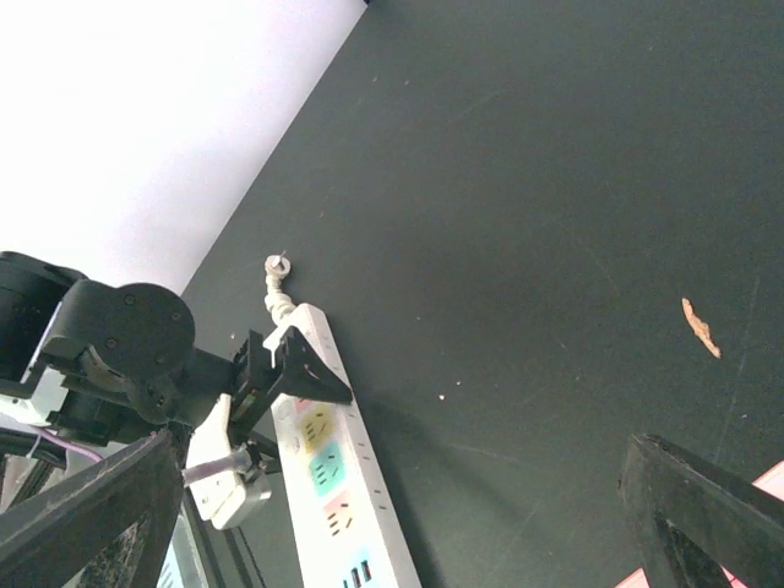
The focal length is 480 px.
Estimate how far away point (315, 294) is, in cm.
54.8
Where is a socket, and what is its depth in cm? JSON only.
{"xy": [327, 468], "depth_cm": 37.7}
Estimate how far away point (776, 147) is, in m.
0.286
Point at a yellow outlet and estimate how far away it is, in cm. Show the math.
Location: (316, 428)
Edge pixels: (305, 439), (331, 409)
Span in pixels = sqrt((331 - 305)^2 + (439 - 409)^2) = 40 px
True span ≈ 3.5 cm
Distance = focal length * true span / span in pixels = 480 * 3.5 / 40 = 42.0 cm
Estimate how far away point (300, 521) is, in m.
0.371
